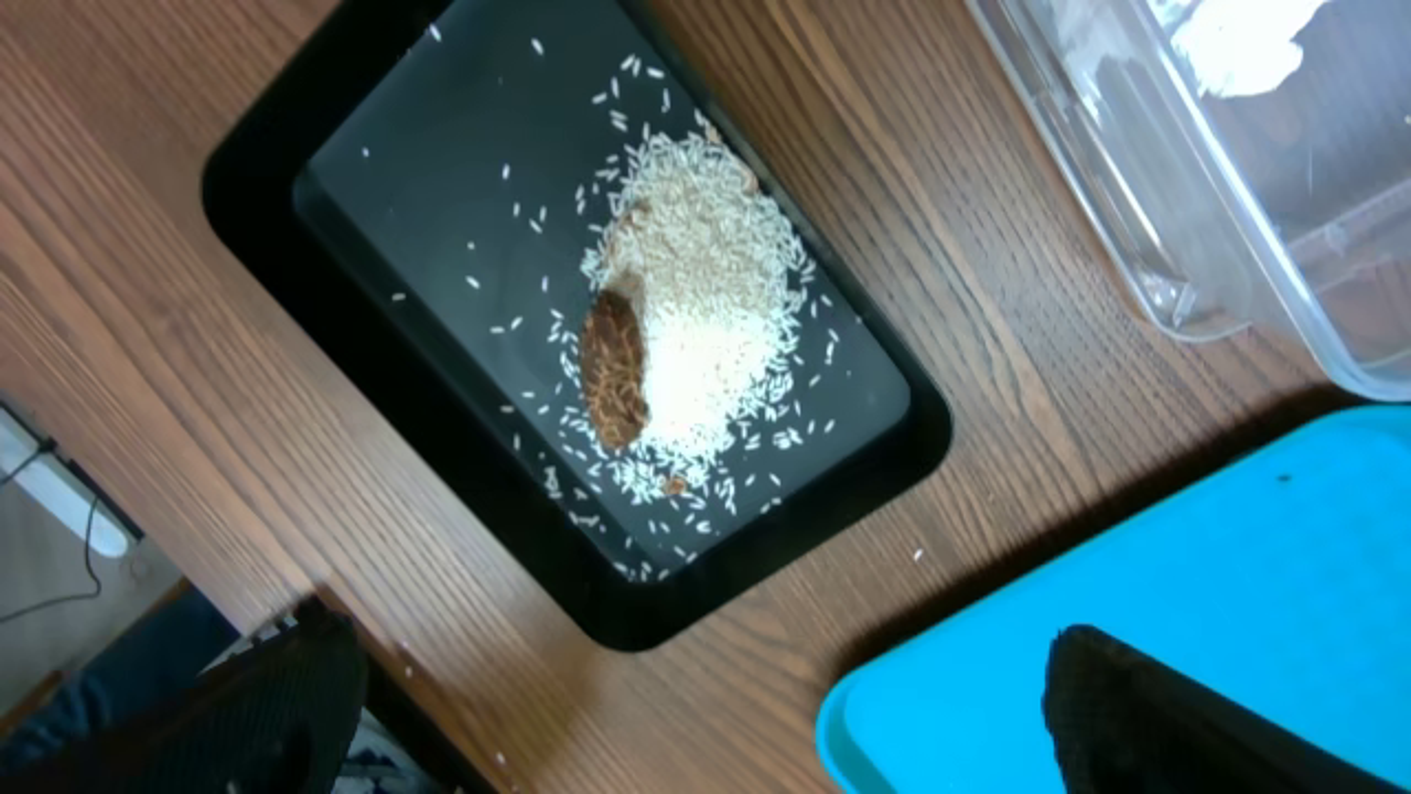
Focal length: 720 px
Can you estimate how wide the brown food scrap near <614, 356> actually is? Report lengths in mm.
25 mm
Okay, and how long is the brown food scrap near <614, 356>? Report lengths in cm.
6.7 cm
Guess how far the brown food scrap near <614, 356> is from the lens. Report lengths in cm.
29.2 cm
